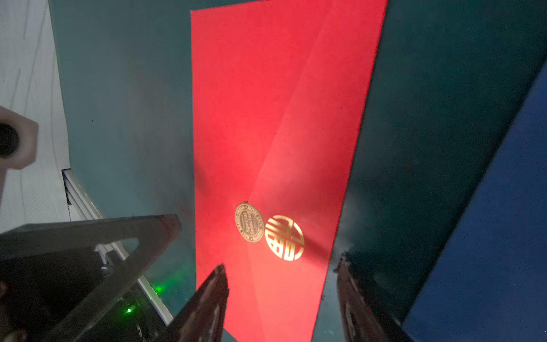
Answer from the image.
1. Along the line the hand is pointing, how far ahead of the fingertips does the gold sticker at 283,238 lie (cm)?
1.9cm
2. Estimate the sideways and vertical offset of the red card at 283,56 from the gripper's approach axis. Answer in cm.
right: 0.2cm and up: 9.1cm
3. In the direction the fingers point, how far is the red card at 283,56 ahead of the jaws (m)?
0.039m
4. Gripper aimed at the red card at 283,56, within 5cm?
nope
